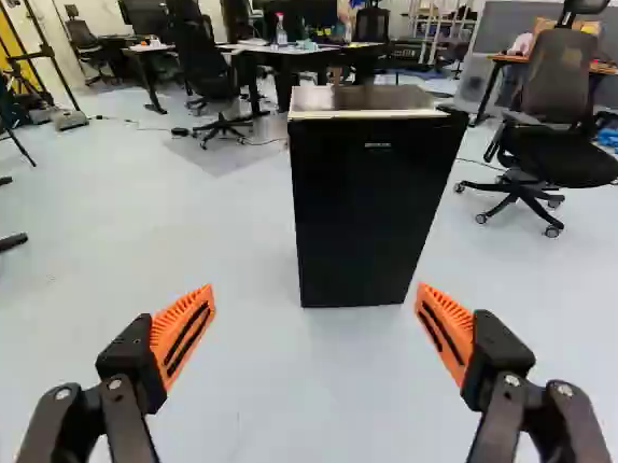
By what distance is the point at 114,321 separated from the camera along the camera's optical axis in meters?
1.07

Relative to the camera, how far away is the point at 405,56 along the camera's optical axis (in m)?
5.08

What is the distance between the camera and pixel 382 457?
2.369ft

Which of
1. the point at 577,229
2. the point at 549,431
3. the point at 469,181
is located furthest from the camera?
the point at 469,181

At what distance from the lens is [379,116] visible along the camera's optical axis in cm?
65.3

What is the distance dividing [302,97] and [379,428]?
1.06 m

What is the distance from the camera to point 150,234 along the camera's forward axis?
1.50 m

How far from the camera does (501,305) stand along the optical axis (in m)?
1.10

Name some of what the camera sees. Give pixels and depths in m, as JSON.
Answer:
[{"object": "office chair", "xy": [562, 83], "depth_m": 1.247}, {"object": "fridge", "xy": [376, 201], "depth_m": 0.779}]

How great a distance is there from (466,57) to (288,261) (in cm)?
338.1

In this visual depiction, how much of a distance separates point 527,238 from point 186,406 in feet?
6.01

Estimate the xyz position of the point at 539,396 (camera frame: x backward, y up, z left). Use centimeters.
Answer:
(-10.0, -6.8, -9.5)

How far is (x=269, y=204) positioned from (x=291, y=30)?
4.640ft

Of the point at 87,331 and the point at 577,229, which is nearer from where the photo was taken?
the point at 87,331

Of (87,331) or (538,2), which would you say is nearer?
(87,331)

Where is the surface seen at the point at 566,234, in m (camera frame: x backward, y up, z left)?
(-1.456, -0.016, -1.525)

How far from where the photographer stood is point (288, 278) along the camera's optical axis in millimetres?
1232

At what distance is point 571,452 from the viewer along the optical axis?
7.6 centimetres
